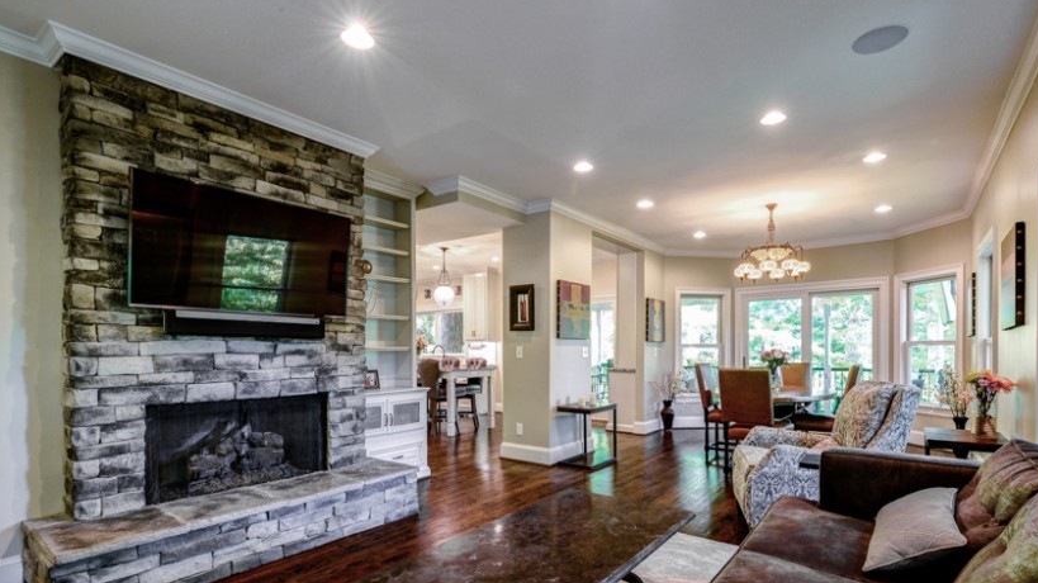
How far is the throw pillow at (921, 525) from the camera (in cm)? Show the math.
Edges: (861, 569), (966, 537)
Physical span ≈ 37.2 cm
Span in the image = √((966 − 861)² + (569 − 537)²) = 110 px
Focal length ≈ 520 px
Distance = focal length × physical span / span in the image = 520 × 37.2 / 110 = 175.9 cm
